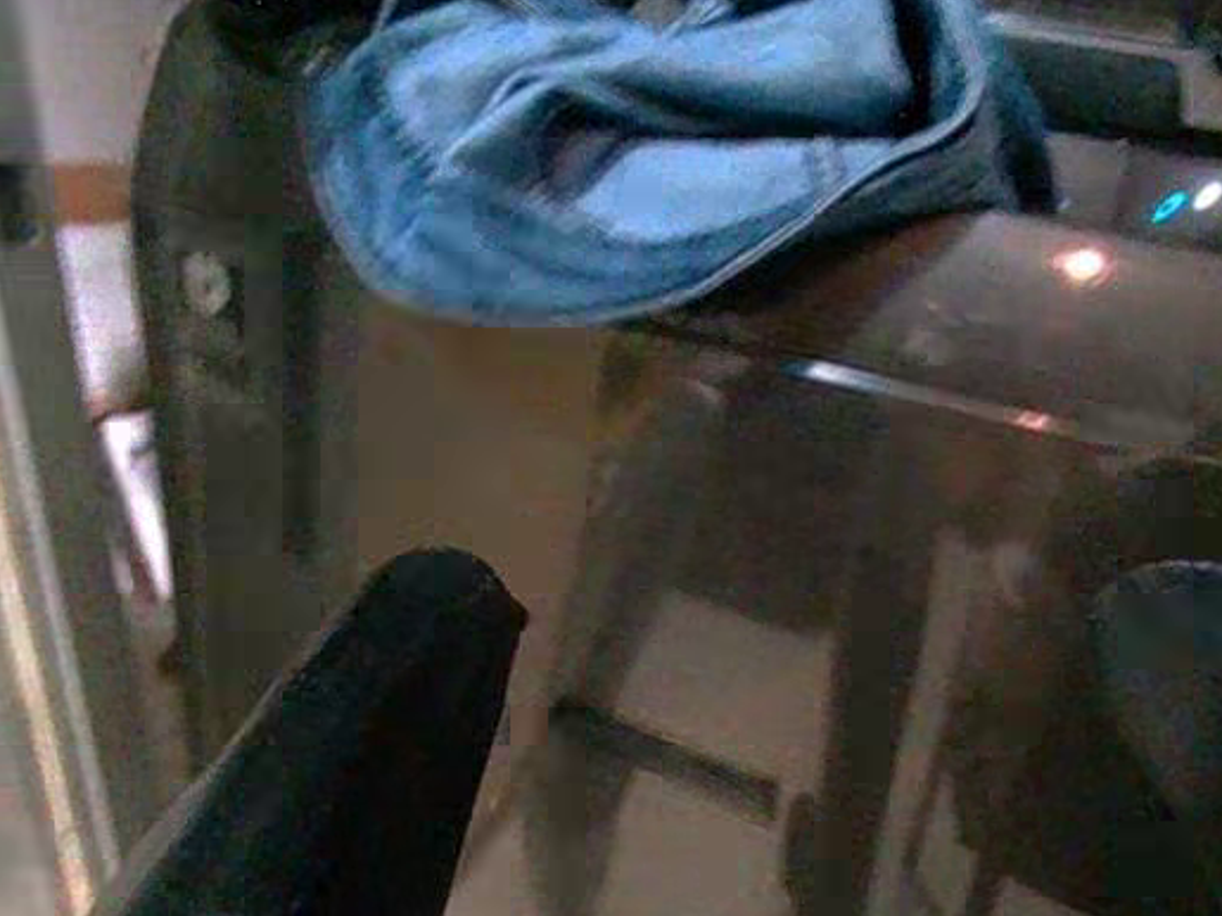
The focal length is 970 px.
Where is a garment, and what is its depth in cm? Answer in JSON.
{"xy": [646, 153], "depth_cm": 23.9}
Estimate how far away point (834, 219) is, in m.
0.23
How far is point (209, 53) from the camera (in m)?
0.30
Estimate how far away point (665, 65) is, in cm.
23.9
